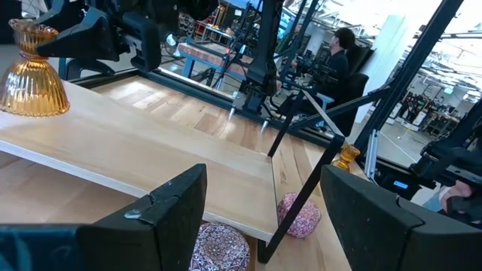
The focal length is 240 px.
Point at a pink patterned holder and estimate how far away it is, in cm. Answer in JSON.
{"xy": [309, 217], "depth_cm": 33.8}
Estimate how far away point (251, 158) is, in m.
0.42
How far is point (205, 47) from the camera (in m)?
1.83
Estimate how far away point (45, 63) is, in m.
0.27
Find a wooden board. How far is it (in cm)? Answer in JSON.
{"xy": [119, 147], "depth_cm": 30.6}
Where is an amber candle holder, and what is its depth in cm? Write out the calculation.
Location: (32, 91)
Endpoints: (34, 23), (34, 116)
Size in pixels = 116 - 23 = 93 px
Real size ~ 9.8 cm
Depth = focal length * real size / size in pixels = 240 * 9.8 / 93 = 25.3 cm
